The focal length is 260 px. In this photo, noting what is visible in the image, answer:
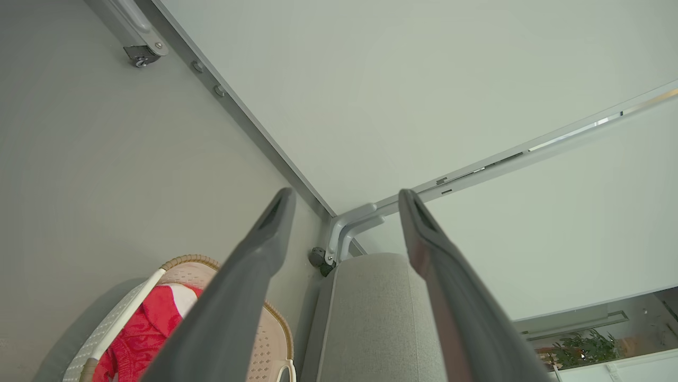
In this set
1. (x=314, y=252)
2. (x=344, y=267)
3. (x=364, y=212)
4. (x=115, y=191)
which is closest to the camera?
(x=115, y=191)

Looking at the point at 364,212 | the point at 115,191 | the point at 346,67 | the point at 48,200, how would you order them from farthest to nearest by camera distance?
the point at 364,212, the point at 346,67, the point at 115,191, the point at 48,200

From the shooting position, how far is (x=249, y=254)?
0.246 feet

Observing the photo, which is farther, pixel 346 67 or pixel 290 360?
pixel 346 67

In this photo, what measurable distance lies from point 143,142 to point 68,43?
234 mm

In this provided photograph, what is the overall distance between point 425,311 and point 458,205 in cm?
42.0

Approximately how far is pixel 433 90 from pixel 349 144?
11.00 inches

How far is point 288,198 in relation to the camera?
0.100 metres

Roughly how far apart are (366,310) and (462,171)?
519 mm

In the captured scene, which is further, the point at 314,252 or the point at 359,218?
the point at 359,218

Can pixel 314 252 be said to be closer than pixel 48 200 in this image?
No

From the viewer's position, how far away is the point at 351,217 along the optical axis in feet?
3.199

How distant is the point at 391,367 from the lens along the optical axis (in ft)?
1.656

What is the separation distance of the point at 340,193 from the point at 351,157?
0.157m

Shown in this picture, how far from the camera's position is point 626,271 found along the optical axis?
100.7cm

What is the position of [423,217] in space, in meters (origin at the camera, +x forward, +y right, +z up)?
(0.090, 0.029, -0.012)

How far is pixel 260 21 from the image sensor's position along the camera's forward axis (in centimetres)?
63.4

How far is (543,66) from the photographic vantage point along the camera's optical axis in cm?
62.4

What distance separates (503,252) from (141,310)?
114.4 centimetres

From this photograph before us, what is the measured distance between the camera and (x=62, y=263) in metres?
0.370

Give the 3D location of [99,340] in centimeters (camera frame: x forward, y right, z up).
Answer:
(27.2, -26.7, -17.5)

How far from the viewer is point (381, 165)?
847 mm

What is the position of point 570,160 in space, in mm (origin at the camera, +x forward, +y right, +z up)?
(761, 694, 68)
